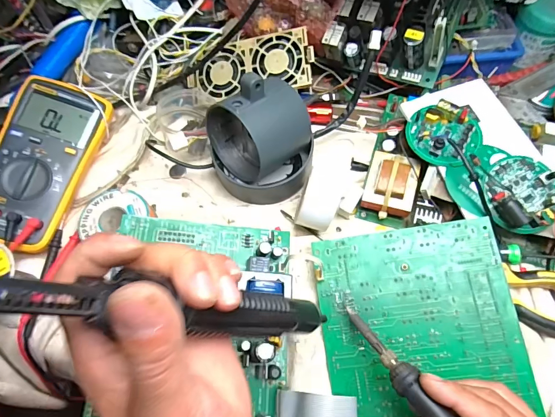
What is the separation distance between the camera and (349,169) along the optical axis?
42.3 centimetres

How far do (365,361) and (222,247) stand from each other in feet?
0.534

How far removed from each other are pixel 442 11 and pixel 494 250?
26.1cm

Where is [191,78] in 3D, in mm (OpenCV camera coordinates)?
(-101, -152, 448)

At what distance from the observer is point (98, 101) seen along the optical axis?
41.1 centimetres

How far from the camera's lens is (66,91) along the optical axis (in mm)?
408

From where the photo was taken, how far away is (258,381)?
329 mm

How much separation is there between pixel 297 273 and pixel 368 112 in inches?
8.43

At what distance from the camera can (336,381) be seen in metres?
0.327

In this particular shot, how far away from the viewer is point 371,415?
12.42 inches

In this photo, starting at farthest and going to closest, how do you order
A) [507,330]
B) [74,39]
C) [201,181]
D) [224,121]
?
[74,39]
[201,181]
[224,121]
[507,330]

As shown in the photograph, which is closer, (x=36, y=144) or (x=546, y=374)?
(x=546, y=374)

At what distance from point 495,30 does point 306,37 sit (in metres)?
0.221

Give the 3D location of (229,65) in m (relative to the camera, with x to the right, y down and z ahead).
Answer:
(-0.055, -0.163, 0.436)

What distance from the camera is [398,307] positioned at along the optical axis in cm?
33.4

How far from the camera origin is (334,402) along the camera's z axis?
0.931ft

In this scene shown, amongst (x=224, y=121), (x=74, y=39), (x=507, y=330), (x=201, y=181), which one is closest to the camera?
(x=507, y=330)

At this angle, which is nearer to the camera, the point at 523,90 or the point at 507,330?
the point at 507,330

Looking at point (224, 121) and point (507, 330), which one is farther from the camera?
point (224, 121)

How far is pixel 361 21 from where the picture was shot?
401mm

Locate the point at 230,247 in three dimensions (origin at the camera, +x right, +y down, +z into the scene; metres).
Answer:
(-0.045, 0.037, 0.366)

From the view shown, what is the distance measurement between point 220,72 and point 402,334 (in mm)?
336

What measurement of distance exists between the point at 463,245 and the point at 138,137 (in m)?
0.360
